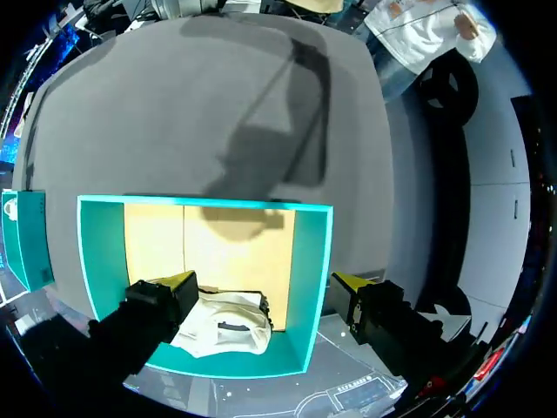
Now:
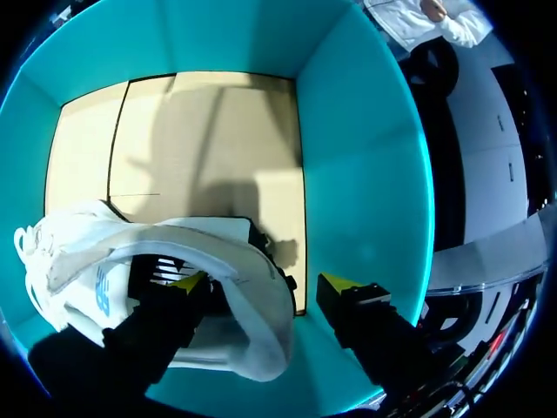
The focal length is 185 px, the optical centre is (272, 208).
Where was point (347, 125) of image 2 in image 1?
[305, 269]
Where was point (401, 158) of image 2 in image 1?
[313, 300]
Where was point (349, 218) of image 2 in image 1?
[300, 302]
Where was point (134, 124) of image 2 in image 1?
[196, 233]
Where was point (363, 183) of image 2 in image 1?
[305, 295]
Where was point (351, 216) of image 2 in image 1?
[300, 302]
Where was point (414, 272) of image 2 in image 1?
[310, 332]
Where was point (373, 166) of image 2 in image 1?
[307, 293]
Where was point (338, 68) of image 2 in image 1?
[310, 236]
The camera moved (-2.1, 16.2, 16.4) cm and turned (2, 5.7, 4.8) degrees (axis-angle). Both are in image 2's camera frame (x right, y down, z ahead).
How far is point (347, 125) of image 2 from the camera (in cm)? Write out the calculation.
Same point in image 1: (305, 269)
Lens distortion: too large to triangulate
Depth by eye ~ 11.6 cm
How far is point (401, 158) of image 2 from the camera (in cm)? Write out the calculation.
Same point in image 1: (313, 300)
Lens distortion: too large to triangulate
Depth by eye ~ 7.6 cm
